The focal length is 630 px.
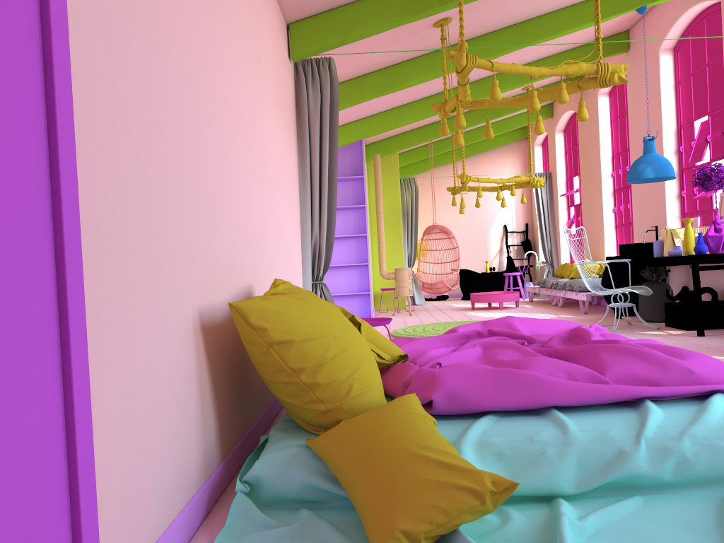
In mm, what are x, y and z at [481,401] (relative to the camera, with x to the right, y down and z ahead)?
(476, 489, 2505)

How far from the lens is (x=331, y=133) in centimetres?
562

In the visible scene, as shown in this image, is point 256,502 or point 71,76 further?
point 256,502

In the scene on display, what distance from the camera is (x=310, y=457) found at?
2295mm

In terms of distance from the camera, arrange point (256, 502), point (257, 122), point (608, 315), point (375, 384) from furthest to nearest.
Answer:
1. point (608, 315)
2. point (257, 122)
3. point (375, 384)
4. point (256, 502)

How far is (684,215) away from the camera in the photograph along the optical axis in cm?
822

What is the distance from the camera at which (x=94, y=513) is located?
1.41m

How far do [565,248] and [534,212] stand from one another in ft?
7.21

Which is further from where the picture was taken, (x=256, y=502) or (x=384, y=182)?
(x=384, y=182)

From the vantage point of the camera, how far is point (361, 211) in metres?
10.3

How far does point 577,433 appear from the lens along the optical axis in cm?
230

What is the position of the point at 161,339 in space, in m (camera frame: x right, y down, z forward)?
(-0.61, 0.18, 1.91)

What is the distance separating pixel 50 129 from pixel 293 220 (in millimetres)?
3696

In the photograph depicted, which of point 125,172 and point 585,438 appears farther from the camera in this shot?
point 585,438

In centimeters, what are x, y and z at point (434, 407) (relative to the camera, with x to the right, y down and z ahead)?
(29, 51, 250)

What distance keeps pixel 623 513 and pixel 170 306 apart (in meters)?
1.62

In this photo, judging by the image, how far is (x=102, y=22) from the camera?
161cm

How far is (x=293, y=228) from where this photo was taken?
500 centimetres

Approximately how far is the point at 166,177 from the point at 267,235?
1.80 metres

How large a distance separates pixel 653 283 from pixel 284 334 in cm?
670

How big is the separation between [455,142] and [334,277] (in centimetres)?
491

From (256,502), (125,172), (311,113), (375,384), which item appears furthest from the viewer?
(311,113)

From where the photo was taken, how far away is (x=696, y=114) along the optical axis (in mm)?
7812
